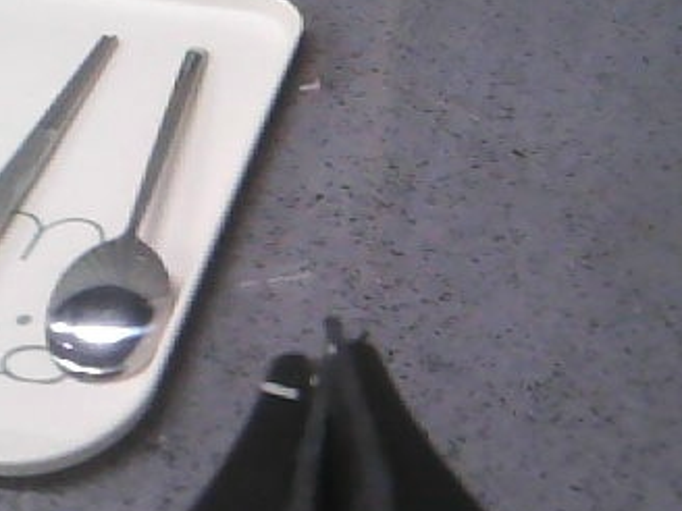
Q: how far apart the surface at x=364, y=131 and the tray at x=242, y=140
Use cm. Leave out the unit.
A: 4.9
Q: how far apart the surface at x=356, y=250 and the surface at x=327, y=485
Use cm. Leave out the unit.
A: 25.7
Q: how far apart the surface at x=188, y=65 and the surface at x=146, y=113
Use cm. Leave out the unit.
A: 3.6
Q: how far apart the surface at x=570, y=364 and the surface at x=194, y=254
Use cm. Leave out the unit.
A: 12.5
